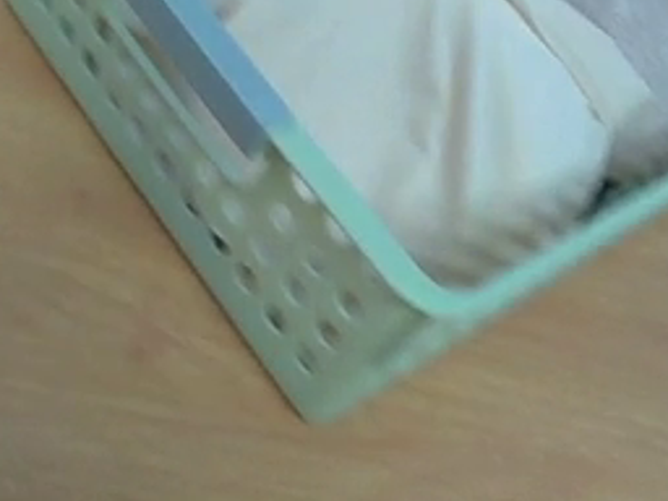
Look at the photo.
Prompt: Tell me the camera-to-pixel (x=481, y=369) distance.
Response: About 14.0in.

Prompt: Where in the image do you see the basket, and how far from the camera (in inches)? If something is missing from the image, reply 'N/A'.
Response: (x=311, y=280), 10.9in

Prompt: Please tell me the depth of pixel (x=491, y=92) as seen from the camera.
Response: 12.4in from the camera.

